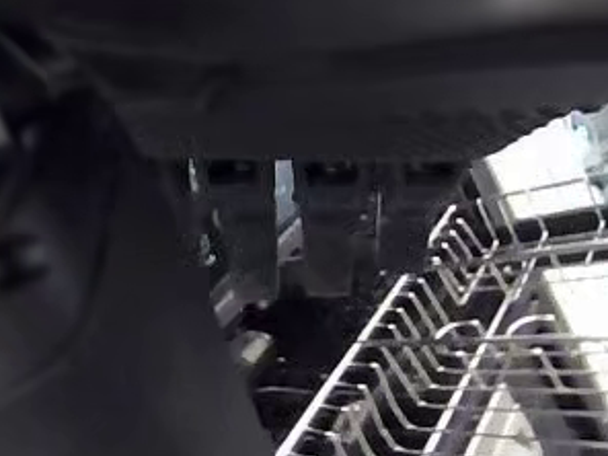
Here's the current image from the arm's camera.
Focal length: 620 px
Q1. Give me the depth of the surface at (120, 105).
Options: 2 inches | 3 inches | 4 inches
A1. 3 inches

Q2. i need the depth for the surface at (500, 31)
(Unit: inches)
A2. 2 inches

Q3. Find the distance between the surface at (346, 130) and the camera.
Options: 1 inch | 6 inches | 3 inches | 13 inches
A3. 3 inches

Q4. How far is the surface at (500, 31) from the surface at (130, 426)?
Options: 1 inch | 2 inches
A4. 2 inches

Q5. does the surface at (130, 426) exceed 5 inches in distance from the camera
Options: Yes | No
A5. No

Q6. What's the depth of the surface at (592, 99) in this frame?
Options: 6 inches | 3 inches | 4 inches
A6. 3 inches

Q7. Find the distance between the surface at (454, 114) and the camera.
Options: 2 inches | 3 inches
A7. 3 inches

